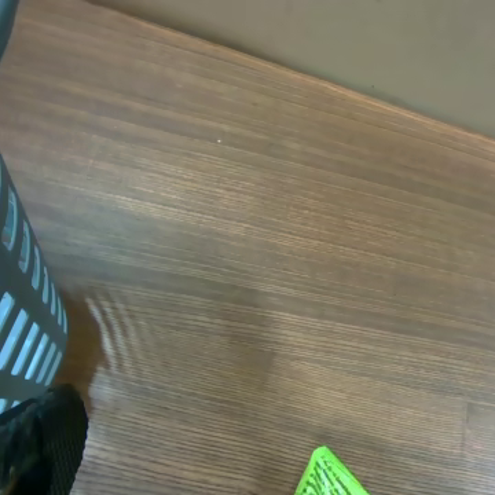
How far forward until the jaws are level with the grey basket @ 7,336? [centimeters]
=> About 8.5 centimeters.
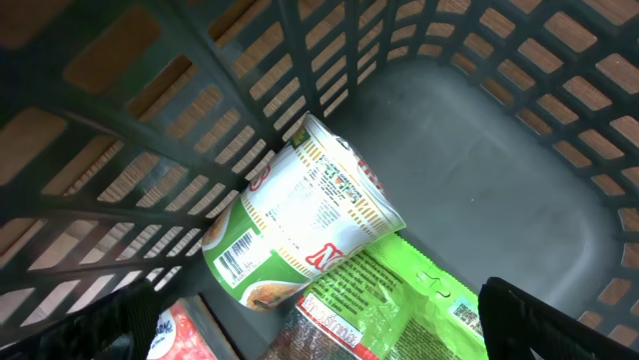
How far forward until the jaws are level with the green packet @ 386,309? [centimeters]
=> About 9.7 centimeters.
